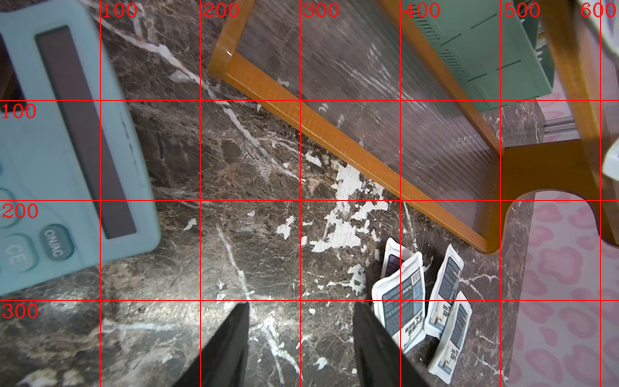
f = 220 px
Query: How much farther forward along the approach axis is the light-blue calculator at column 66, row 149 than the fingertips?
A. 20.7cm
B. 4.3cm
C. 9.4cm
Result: B.
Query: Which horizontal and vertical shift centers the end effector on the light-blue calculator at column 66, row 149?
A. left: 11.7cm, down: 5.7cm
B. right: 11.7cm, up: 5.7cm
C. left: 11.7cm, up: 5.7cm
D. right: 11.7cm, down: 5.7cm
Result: C.
